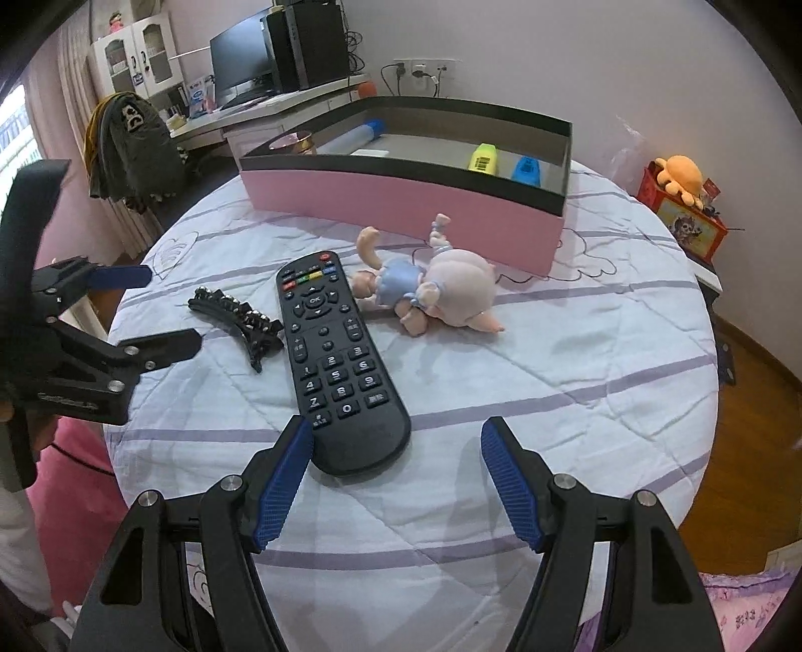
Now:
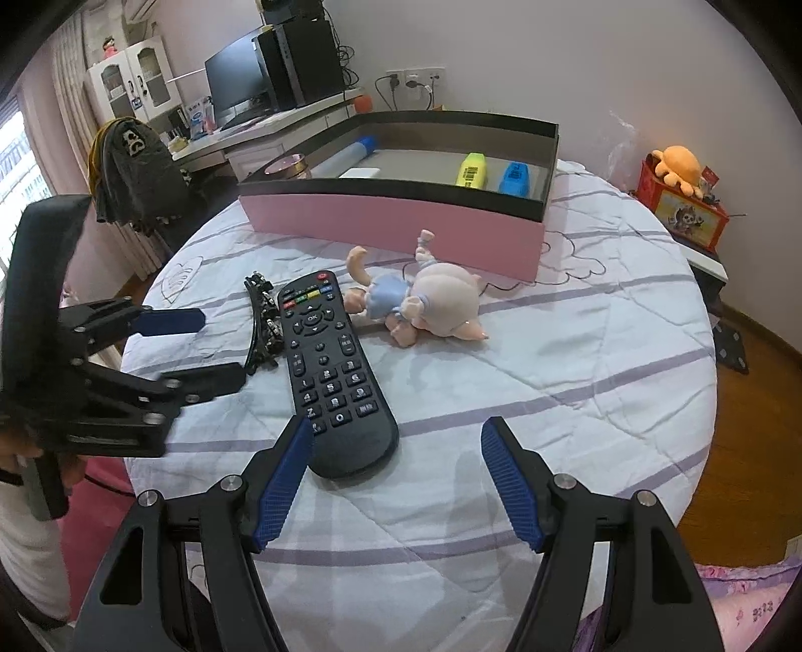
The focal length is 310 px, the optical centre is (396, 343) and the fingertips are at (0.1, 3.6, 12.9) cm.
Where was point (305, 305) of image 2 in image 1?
[306, 286]
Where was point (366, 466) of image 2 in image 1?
[375, 462]
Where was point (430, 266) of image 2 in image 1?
[446, 251]
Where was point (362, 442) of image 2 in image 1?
[371, 436]
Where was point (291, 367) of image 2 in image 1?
[292, 352]
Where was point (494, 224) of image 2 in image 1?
[511, 214]
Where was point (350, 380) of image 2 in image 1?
[357, 368]
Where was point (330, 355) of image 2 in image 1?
[335, 341]
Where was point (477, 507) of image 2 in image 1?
[493, 507]
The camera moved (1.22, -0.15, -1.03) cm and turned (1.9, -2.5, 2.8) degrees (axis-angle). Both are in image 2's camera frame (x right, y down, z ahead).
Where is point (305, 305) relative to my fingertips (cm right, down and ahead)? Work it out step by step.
In image 1: (306, 286)
Lens distortion: too large to triangulate
Depth ≈ 19.3 cm
Right of the camera ≈ -5.9 cm
Down from the camera ≈ -2.5 cm
Offset = (right, down, depth) − fingertips = (-5.9, -2.5, 19.3) − (0.1, 3.6, 12.9) = (-6.0, -6.1, 6.4) cm
Would the fingertips close on that exact spot? no
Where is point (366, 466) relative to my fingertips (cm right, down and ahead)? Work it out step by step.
In image 1: (375, 462)
Lens distortion: small
Corrected for the turn = (375, 462) rotated by (-1.9, 2.5, -2.8) degrees = (395, 474)
Disparity in x = 395 − 366 = 29 px
Pixels from centre = 395 − 396 = -1 px
Depth = (focal length × move right − pixels from centre × move ahead) / disparity = (310 × 1.22 − (-1) × (-1.03)) / 29 = (378.2 − 1.03) / 29 = 377.17 / 29 = 13.0 cm
Right of the camera ≈ -1.3 cm
Down from the camera ≈ 5.4 cm
Offset = (right, down, depth) − fingertips = (-1.3, 5.4, 13.0) − (0.1, 3.6, 12.9) = (-1.4, 1.8, 0.1) cm
Would the fingertips close on that exact spot? maybe
